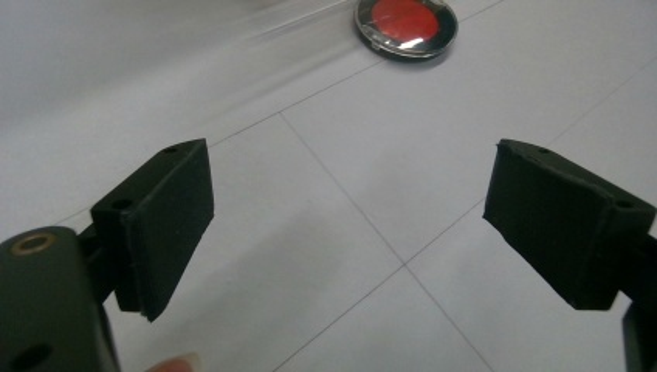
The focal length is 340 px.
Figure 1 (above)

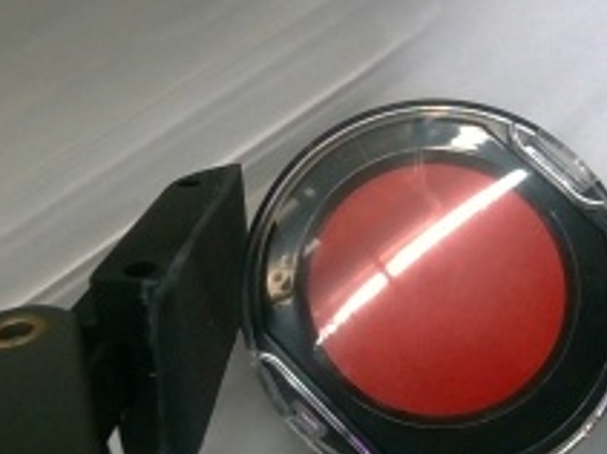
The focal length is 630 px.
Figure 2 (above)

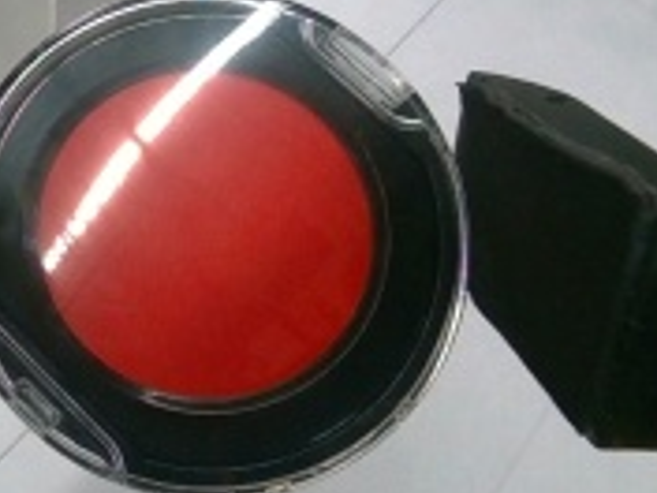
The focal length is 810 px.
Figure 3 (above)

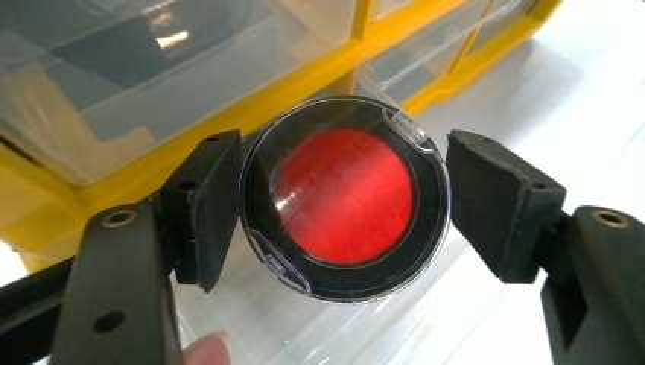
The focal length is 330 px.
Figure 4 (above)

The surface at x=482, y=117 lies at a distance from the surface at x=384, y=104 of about 0.225 meters.
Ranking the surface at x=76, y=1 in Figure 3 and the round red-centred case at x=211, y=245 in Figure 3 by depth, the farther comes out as the surface at x=76, y=1 in Figure 3.
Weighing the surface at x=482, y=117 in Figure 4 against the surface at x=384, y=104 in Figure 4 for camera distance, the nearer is the surface at x=384, y=104 in Figure 4.
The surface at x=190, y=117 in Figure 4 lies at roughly 0.111 meters from the camera.
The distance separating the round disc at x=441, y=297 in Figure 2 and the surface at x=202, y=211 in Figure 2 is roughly 0.035 meters.
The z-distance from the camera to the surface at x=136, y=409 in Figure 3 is 0.082 meters.
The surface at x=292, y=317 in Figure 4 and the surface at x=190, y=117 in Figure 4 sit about 0.141 meters from each other.
